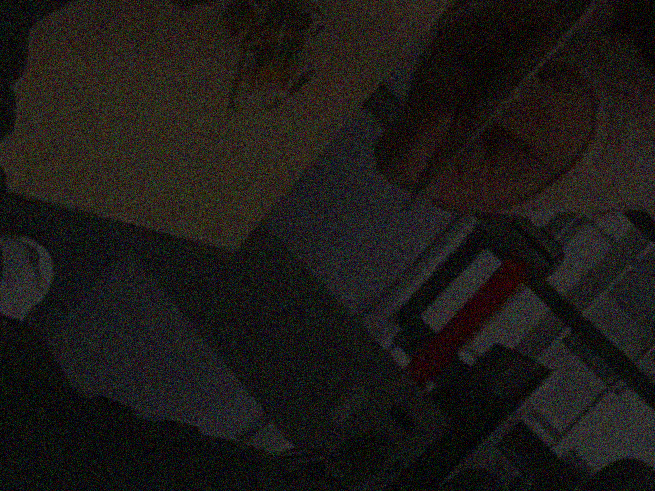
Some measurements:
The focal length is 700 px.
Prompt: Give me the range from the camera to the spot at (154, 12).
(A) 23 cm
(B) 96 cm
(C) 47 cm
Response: (C) 47 cm

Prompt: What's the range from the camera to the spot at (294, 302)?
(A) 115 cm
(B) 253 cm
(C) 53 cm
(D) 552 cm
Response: (A) 115 cm

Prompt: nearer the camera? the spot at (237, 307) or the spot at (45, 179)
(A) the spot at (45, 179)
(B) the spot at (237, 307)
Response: (A) the spot at (45, 179)

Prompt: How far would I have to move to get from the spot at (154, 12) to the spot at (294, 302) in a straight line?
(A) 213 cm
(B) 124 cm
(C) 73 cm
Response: (C) 73 cm

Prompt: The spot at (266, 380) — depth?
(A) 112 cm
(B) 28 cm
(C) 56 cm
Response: (A) 112 cm

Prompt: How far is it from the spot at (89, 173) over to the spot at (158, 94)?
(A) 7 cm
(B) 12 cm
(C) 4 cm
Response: (A) 7 cm

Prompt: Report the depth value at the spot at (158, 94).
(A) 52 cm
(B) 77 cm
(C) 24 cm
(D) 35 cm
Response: (A) 52 cm

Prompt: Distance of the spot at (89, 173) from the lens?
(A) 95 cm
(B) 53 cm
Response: (B) 53 cm

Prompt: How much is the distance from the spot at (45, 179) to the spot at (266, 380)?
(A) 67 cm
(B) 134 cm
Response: (A) 67 cm

